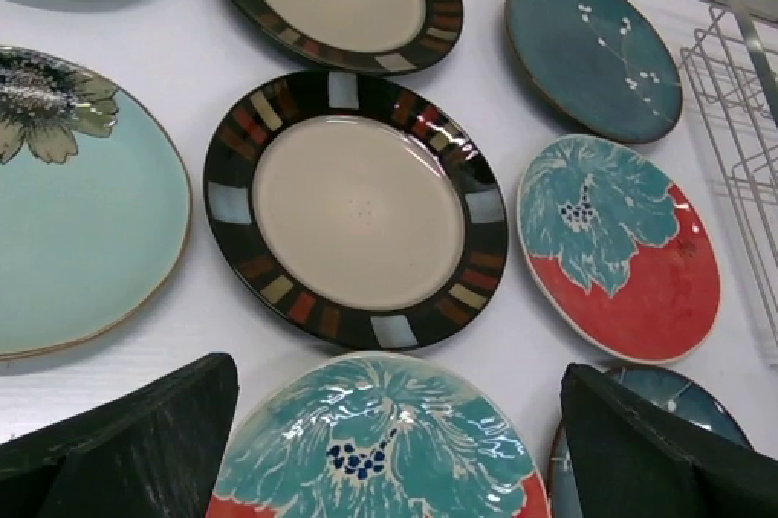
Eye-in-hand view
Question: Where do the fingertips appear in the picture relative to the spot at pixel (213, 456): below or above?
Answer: above

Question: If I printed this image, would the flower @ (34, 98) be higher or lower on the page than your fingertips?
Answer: higher

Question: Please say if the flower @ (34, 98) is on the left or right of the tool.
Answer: left

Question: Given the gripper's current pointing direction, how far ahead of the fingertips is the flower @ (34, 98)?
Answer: 24.3 cm

